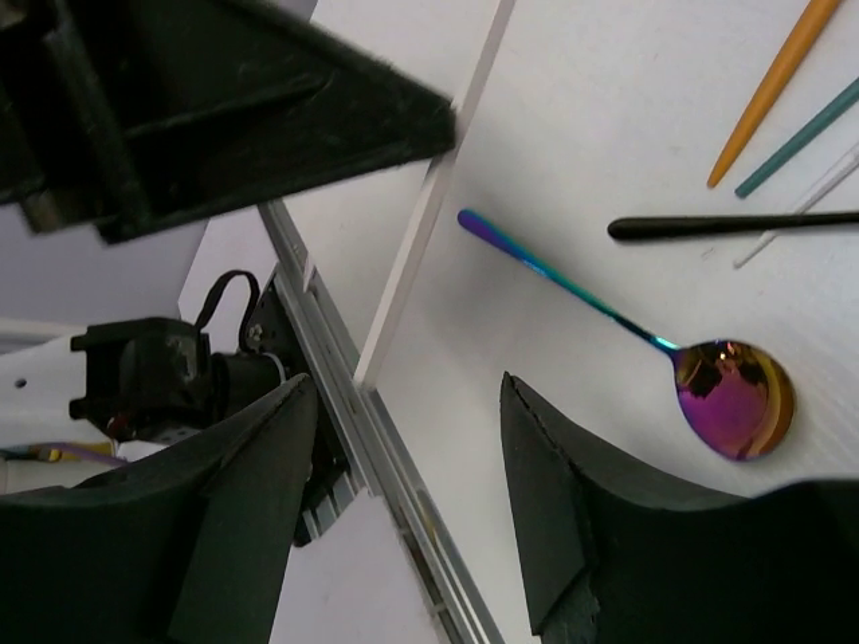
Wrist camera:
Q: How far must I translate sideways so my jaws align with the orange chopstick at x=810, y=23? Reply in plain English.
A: Roughly 14.3 centimetres right.
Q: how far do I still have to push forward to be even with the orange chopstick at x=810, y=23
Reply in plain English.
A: Around 12.5 centimetres forward.
